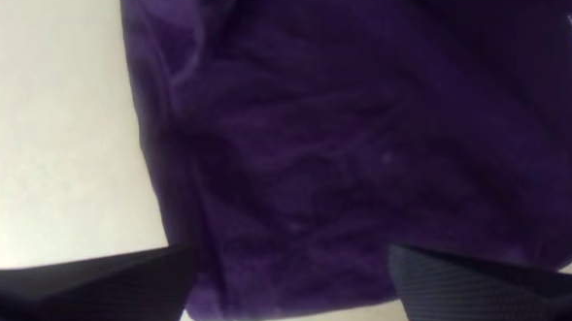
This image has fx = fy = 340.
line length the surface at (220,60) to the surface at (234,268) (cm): 11.8
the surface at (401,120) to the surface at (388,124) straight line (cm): 0.9
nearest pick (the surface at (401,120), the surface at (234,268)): surface at (234,268)
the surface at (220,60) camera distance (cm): 19.0
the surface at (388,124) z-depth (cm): 19.3
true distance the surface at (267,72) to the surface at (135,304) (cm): 15.3
